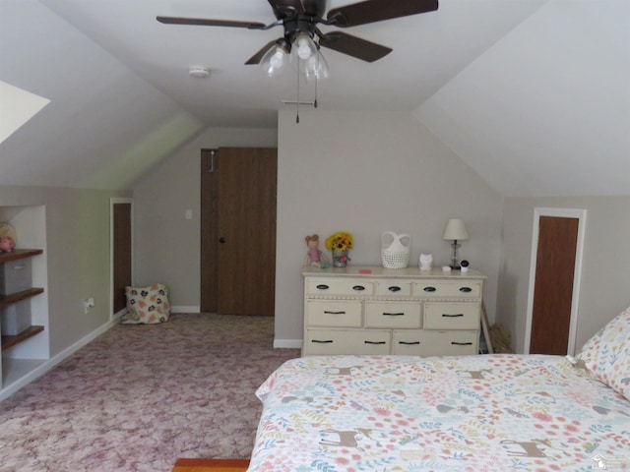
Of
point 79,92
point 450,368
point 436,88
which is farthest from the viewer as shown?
point 436,88

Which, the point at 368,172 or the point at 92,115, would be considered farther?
the point at 368,172

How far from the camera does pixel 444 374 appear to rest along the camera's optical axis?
1.91 meters

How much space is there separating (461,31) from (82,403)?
324 centimetres

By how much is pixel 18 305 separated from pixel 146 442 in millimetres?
1736

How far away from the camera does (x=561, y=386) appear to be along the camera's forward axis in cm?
179

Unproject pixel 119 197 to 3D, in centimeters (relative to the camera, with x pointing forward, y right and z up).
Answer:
(466, -217, 43)

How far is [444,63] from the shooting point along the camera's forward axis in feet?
8.18

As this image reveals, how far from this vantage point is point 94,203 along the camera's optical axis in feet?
13.4

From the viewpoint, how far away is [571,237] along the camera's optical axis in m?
2.83

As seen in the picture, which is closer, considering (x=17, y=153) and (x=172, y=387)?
(x=17, y=153)

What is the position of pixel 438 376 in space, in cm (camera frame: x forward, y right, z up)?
(189, 56, -63)

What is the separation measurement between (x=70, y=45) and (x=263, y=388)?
1.96 metres

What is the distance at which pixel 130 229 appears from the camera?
502cm

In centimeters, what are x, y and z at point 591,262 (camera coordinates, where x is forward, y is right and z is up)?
(259, 171, -16)

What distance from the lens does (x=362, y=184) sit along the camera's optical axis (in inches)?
154

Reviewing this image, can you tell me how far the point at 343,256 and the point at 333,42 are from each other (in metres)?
2.28

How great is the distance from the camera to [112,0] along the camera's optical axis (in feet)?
5.90

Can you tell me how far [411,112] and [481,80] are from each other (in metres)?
1.30

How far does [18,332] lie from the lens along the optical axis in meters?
3.24

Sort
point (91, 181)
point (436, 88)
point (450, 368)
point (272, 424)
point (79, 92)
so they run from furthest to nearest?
point (91, 181) → point (436, 88) → point (79, 92) → point (450, 368) → point (272, 424)

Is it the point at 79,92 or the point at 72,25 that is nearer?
the point at 72,25

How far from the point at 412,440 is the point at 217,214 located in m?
4.18
